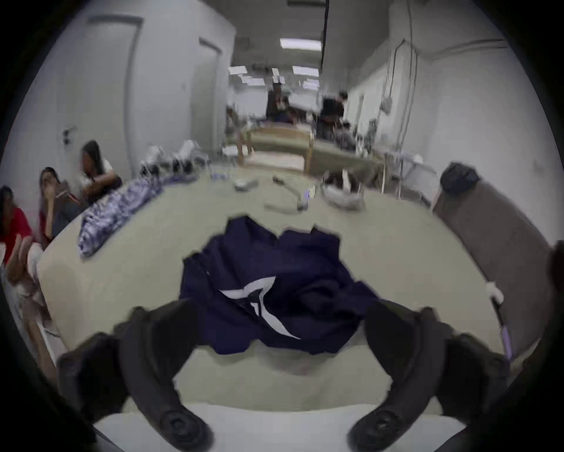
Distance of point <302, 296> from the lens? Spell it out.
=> Twenty-four centimetres.
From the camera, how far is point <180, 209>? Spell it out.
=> Fifty-three centimetres.
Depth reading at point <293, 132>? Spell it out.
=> One hundred thirty-four centimetres.
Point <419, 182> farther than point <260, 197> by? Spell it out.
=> One hundred eighty-two centimetres.
